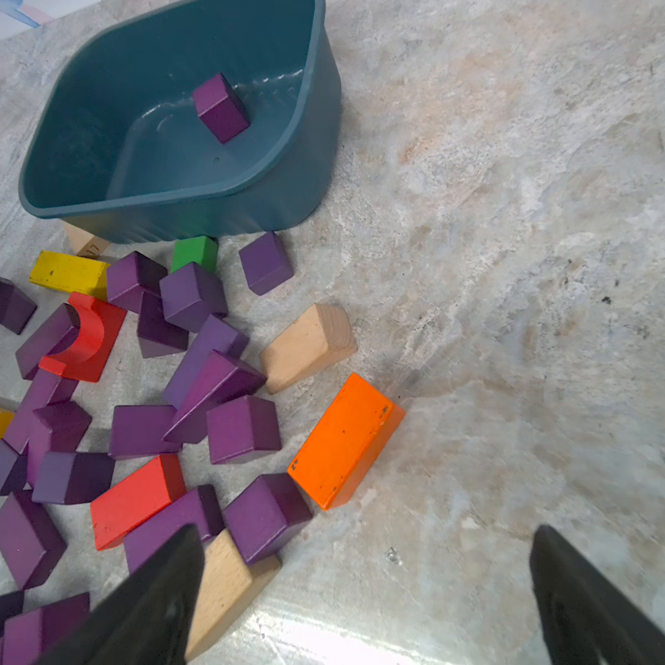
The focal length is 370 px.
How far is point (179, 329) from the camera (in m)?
0.291
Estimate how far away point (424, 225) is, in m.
0.263
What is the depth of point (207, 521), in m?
0.239
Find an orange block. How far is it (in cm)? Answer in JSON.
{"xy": [343, 440], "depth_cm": 20.9}
